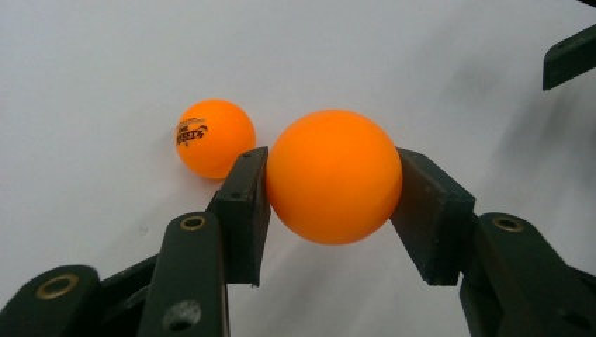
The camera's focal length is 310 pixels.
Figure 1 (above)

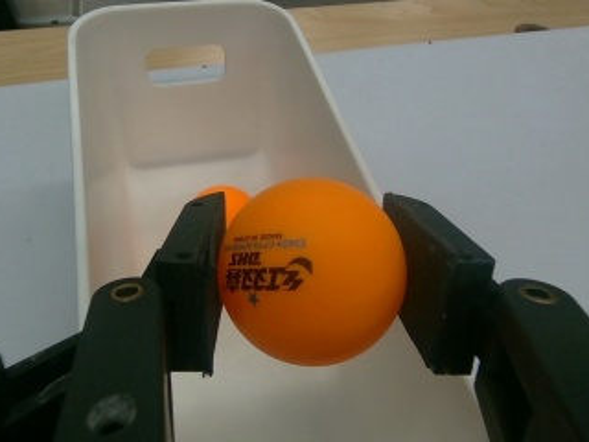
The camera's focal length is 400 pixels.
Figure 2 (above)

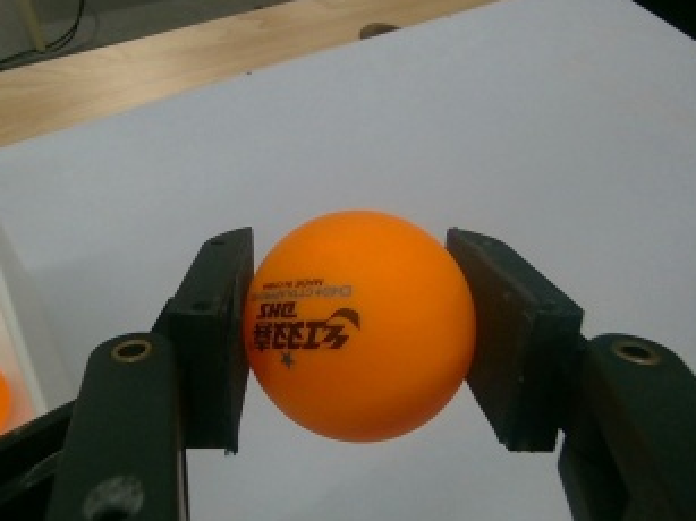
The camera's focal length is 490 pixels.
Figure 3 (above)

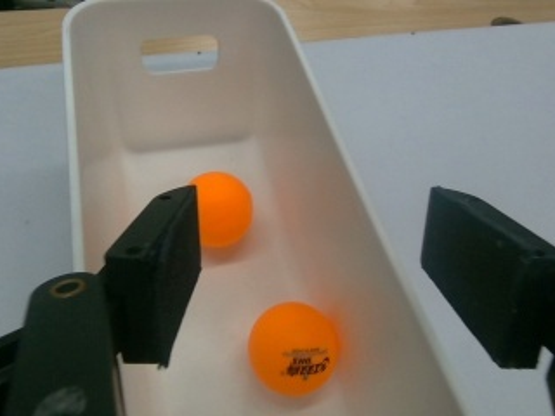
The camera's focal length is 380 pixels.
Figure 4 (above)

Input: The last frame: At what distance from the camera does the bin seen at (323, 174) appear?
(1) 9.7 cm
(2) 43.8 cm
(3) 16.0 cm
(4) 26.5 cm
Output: (3) 16.0 cm
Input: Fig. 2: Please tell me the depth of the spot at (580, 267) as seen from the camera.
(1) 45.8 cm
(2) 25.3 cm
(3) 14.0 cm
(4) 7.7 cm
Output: (2) 25.3 cm
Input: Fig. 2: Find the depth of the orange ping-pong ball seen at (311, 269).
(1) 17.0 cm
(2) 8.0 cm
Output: (2) 8.0 cm
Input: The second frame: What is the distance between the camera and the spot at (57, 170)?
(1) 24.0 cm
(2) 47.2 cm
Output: (1) 24.0 cm
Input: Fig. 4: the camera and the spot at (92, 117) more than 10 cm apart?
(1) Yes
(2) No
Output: (1) Yes
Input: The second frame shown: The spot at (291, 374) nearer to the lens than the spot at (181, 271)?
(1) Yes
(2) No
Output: (2) No
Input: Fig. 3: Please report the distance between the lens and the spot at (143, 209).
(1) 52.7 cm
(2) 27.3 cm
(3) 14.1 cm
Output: (2) 27.3 cm
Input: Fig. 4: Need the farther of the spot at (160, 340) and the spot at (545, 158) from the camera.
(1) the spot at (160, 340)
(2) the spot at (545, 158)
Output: (2) the spot at (545, 158)
